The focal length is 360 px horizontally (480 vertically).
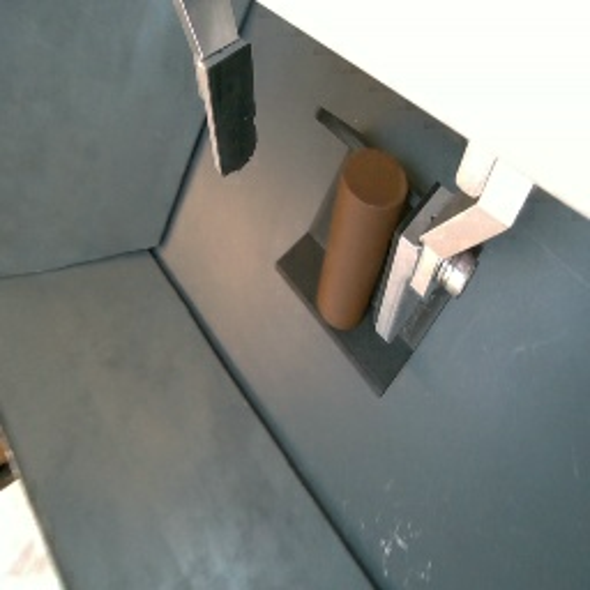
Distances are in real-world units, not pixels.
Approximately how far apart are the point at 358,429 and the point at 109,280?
0.315 metres

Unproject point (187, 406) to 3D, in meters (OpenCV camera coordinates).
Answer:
(-0.105, 0.088, 0.375)

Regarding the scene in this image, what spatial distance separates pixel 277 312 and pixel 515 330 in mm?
201

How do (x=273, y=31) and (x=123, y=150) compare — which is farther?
(x=123, y=150)

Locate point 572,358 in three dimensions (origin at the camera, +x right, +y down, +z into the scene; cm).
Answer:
(18.9, 3.2, 23.7)

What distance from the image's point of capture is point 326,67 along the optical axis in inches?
12.23

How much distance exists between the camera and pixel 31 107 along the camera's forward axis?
0.360 m

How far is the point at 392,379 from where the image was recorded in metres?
0.275

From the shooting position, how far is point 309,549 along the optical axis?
32.7cm

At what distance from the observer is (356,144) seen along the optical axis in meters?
0.241

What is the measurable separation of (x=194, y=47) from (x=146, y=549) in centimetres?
32.7

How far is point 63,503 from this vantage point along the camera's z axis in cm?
34.3

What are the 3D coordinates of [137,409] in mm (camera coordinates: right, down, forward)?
(-158, 90, 374)

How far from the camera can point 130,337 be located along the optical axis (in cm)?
40.3

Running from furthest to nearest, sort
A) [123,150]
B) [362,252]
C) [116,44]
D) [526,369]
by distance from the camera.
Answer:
[123,150]
[116,44]
[526,369]
[362,252]

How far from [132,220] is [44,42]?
0.485ft

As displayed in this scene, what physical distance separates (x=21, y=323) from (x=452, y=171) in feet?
1.516

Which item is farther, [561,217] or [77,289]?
[77,289]

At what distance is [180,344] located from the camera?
399mm

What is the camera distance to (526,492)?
25.7cm

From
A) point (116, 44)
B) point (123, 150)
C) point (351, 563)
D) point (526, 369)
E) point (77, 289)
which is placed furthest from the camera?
point (77, 289)

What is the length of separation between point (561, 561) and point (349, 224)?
23.2 centimetres

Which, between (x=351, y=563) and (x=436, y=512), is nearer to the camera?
(x=436, y=512)
